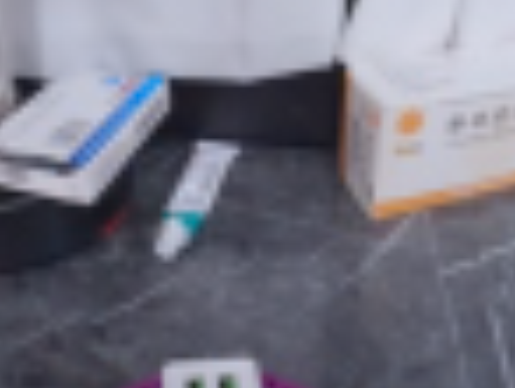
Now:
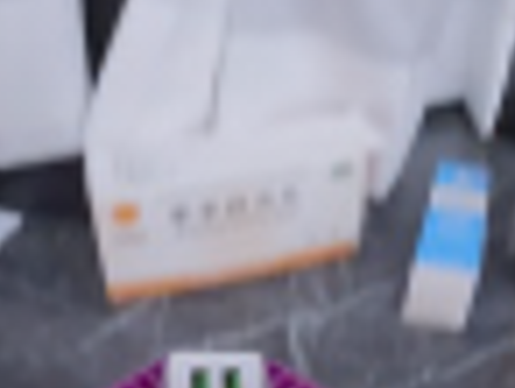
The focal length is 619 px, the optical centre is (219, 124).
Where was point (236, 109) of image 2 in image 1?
[476, 29]
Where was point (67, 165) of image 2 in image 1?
[309, 84]
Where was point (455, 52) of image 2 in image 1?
out of view
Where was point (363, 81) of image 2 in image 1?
out of view
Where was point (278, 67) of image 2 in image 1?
out of view
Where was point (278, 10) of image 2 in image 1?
out of view
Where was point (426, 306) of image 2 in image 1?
out of view
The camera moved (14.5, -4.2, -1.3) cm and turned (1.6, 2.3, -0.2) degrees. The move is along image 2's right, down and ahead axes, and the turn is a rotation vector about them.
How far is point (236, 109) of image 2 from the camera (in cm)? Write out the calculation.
Same point in image 1: (476, 29)
Lens distortion: too large to triangulate
Estimated depth ≈ 40.6 cm
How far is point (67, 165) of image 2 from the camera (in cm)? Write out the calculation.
Same point in image 1: (309, 84)
Lens distortion: small
With the camera's turn undone = (309, 84) rotated by (-1.6, -2.3, 0.2) degrees = (284, 102)
Parallax in x = 284 − 67 = 217 px
Pixels from centre = 284 − 219 = 65 px
Depth = (focal length × move right − pixels from centre × move ahead) / parallax = (619 × 14.5 − 65 × (-1.3)) / 217 = (8975.5 − (-84.5)) / 217 = 9060 / 217 = 41.8 cm
